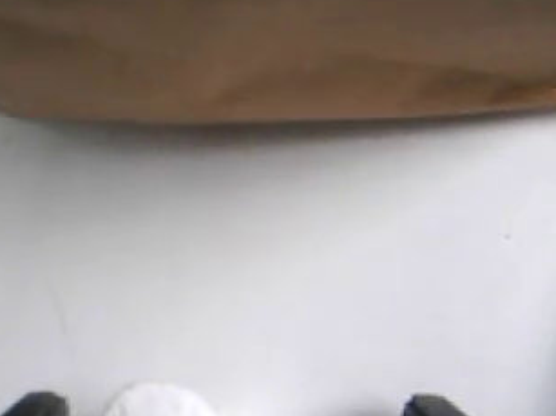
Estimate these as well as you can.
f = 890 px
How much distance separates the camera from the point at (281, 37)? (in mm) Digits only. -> 99
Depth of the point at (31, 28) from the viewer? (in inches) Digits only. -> 3.8
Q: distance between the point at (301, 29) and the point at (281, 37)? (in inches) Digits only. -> 0.1
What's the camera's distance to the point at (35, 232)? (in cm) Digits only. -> 15.8
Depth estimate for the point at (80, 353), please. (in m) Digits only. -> 0.150
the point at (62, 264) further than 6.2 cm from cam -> yes
